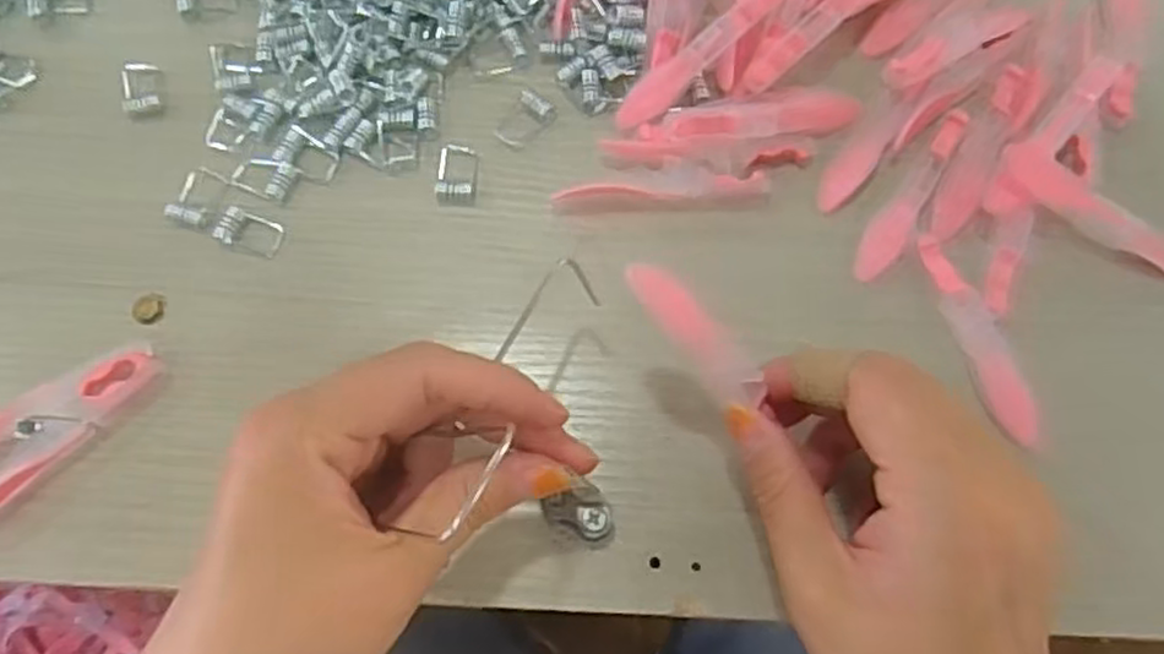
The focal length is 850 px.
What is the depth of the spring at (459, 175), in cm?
32.1
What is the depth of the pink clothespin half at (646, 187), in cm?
31.4
